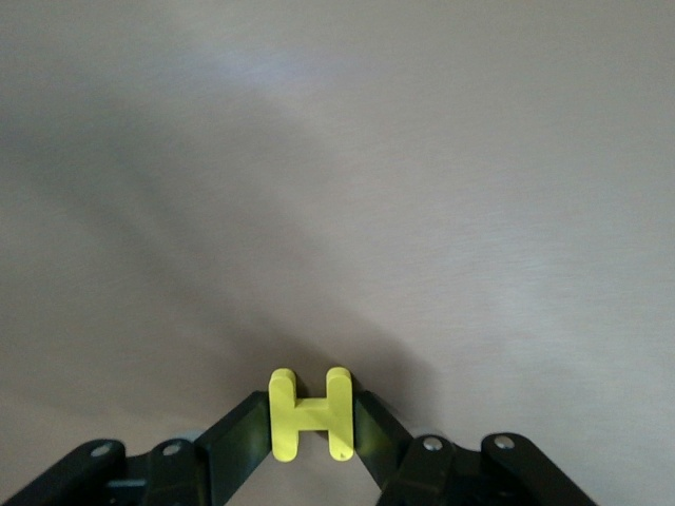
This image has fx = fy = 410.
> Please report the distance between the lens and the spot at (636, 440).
Approximately 15.4 cm
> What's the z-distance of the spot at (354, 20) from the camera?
Approximately 14.1 cm
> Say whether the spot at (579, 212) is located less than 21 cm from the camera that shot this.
Yes
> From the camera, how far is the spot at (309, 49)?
Approximately 14.2 cm
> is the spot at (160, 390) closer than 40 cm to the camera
Yes
